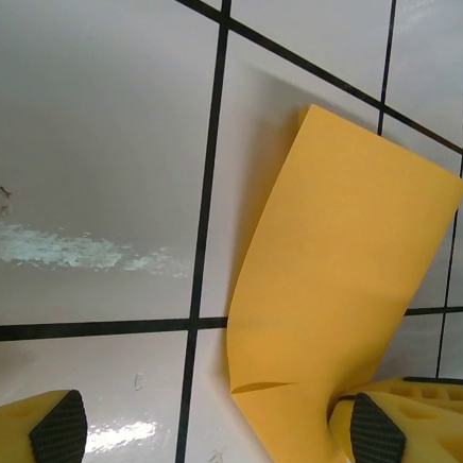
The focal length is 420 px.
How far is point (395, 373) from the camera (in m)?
0.232
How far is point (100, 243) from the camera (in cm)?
11.7
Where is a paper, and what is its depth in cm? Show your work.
Location: (357, 217)
Edge pixels: (269, 452), (386, 141)
Apparent size = √((386 - 269)² + (452 - 141)²) = 332 px
True size ≈ 13.7 cm
Distance = focal length · true size / apparent size = 420 · 13.7 / 332 = 17.3 cm
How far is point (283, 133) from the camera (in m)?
0.159
